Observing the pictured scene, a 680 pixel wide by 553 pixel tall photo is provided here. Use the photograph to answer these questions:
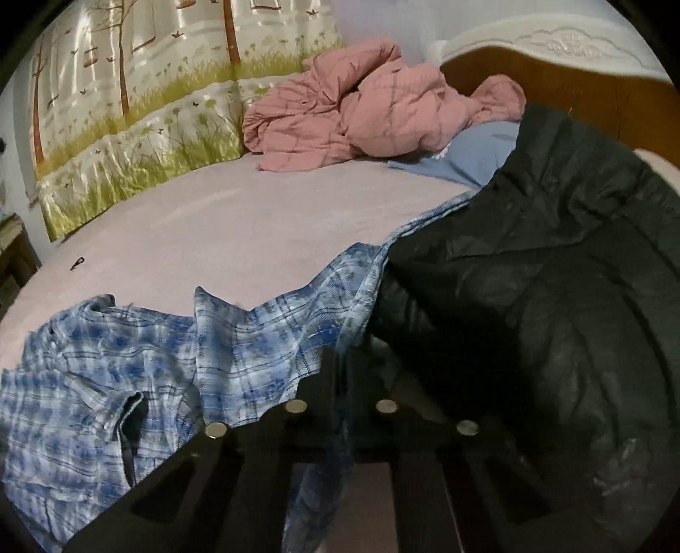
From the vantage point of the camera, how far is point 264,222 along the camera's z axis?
15.28 inches

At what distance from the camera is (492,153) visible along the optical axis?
14.26 inches

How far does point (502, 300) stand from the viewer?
0.284 feet

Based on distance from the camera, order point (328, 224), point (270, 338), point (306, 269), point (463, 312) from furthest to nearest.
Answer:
1. point (328, 224)
2. point (306, 269)
3. point (270, 338)
4. point (463, 312)

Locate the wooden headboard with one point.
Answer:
(573, 80)

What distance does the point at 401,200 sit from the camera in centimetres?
39.2

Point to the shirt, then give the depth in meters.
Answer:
[148,366], 0.171 meters

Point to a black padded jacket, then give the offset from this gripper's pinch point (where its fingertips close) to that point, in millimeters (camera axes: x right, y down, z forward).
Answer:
(553,298), offset (80, -32, -55)

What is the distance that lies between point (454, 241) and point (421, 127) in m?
0.46

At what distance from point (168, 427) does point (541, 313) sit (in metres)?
0.22

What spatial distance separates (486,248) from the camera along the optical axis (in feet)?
0.32

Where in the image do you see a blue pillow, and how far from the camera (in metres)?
(467,157), 0.404 metres

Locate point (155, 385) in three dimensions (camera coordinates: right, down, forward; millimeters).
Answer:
(-143, 76, 157)

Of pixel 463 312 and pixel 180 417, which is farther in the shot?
pixel 180 417

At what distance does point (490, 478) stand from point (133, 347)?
10.97 inches

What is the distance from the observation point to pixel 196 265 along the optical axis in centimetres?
32.0

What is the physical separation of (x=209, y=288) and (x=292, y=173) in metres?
0.42

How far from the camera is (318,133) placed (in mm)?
608

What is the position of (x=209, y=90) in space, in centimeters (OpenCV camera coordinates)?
(-46.0, -70.2, 64.8)

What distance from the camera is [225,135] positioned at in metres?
0.79

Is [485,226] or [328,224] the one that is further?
[328,224]
